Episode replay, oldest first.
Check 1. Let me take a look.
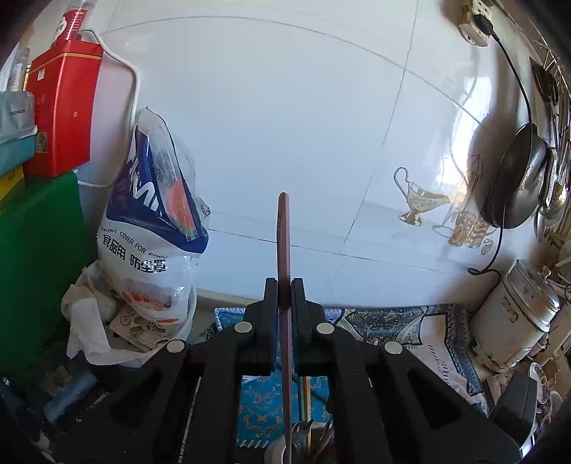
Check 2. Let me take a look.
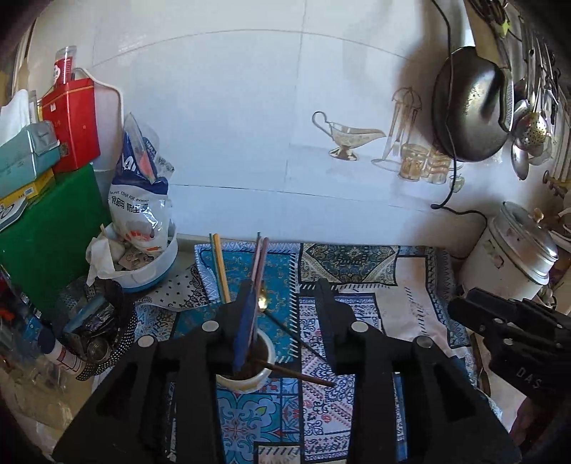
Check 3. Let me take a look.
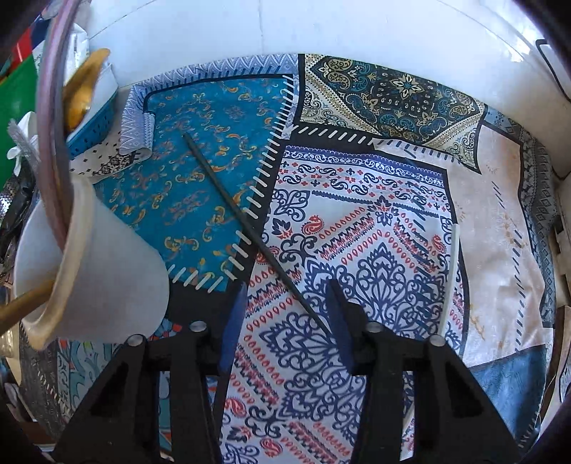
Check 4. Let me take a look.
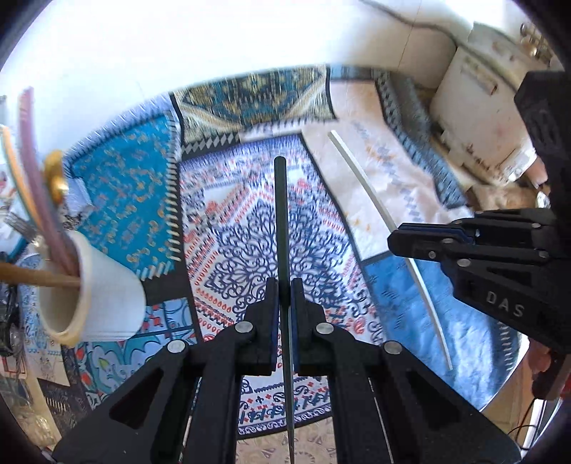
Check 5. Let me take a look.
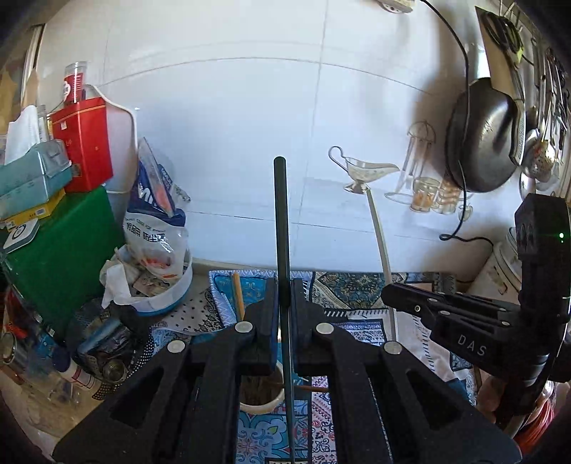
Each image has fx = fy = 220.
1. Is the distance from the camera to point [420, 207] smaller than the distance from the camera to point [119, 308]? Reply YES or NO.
NO
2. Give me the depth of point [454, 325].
Roughly 8.4 cm
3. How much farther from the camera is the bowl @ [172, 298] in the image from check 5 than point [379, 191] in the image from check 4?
9.3 cm
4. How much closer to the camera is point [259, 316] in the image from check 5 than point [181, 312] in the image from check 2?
27.4 cm
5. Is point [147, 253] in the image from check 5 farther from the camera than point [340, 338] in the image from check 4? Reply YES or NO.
YES
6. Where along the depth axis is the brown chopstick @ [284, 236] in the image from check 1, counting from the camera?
Roughly 13.4 cm
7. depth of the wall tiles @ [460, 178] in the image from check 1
Roughly 27.6 cm
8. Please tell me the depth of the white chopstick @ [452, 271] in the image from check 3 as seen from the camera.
Roughly 13.6 cm
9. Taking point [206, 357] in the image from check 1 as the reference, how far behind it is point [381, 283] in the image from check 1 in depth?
Roughly 30.9 cm
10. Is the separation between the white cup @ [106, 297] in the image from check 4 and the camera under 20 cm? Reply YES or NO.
YES
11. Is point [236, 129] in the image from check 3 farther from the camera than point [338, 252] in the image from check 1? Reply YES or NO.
NO
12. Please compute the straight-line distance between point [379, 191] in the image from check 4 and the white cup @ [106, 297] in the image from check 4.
Roughly 30.6 cm
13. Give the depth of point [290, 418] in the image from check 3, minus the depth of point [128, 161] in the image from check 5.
-25.6 cm
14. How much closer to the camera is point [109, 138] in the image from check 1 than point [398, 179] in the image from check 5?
14.0 cm
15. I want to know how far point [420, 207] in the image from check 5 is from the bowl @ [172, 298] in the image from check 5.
Roughly 51.3 cm
